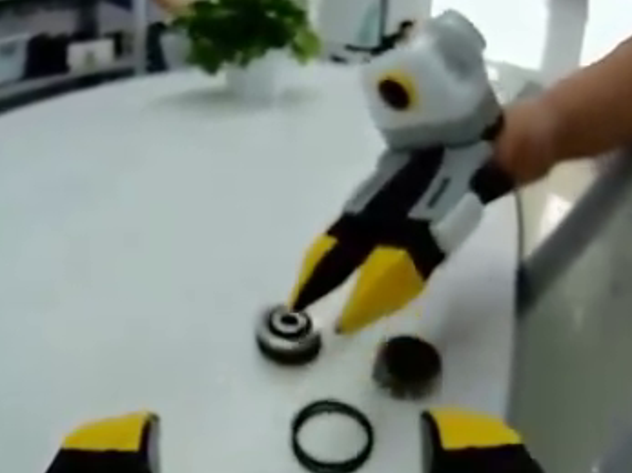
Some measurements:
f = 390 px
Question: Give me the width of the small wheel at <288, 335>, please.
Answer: approximately 0.039 metres

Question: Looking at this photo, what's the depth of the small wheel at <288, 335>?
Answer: approximately 0.232 metres

